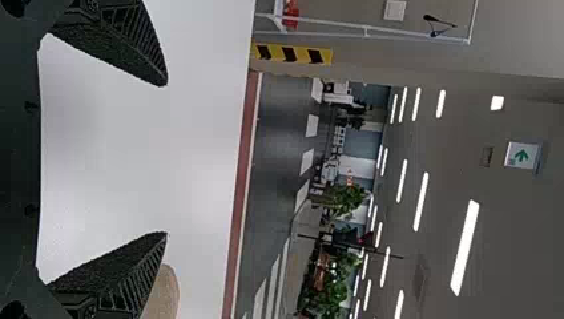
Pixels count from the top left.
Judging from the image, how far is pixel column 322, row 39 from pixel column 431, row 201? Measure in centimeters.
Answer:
455.7 cm
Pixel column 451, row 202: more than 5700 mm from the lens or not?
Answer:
no
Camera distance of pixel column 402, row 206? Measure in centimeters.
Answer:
774.7 cm
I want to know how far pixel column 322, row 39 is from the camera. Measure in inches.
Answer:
77.6 in
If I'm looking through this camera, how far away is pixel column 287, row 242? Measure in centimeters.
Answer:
637.3 cm
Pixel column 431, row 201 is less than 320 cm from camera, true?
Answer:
no
